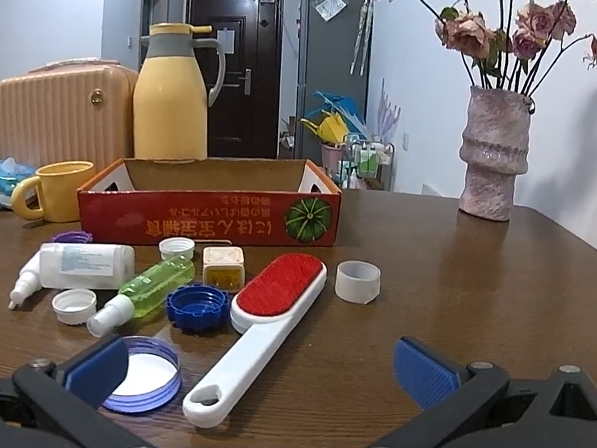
Would a coin placed midway between the white bottle at <86, 266> and the blue cap at <197, 309> be on the left of the blue cap at <197, 309> in the photo?
Yes
Compared with the left side of the image, does the right side show less or more of the white bottle at <86, 266>?
Less
If the box drawn around the white cap at <74, 306> is expanded until it covers the blue cap at <197, 309> too, which vertical edge of the box stays where it was, the right or left one?
Left
If the violet-rimmed lid gets towed away from the middle of the image, which side goes last, left or right?
Right
